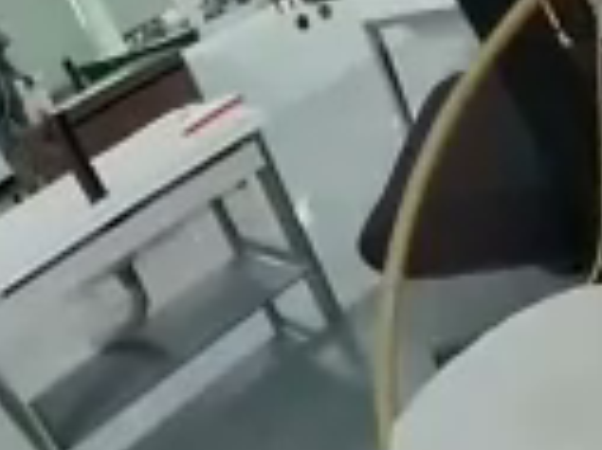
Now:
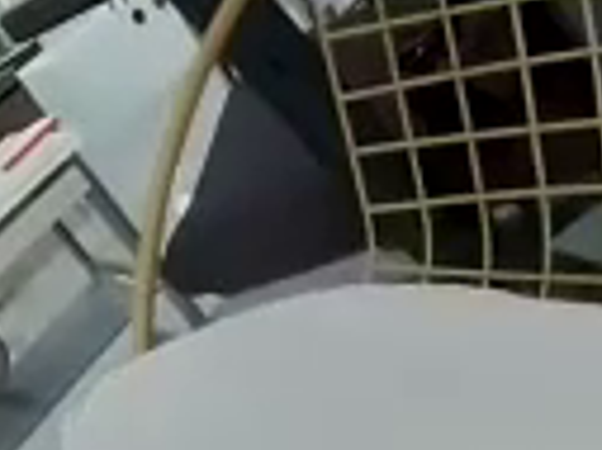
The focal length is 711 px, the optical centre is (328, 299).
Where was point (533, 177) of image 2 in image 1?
out of view
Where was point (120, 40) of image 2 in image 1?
[280, 39]
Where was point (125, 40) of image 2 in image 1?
[284, 40]
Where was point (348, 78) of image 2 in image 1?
out of view
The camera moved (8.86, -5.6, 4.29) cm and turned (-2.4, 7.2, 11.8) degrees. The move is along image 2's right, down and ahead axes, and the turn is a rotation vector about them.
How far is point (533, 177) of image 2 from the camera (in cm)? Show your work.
Same point in image 1: out of view, so can't triangulate
Estimated depth: about 42.2 cm
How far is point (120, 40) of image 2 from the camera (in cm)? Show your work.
Same point in image 1: (280, 39)
Lens distortion: too large to triangulate
Estimated depth: about 389.0 cm
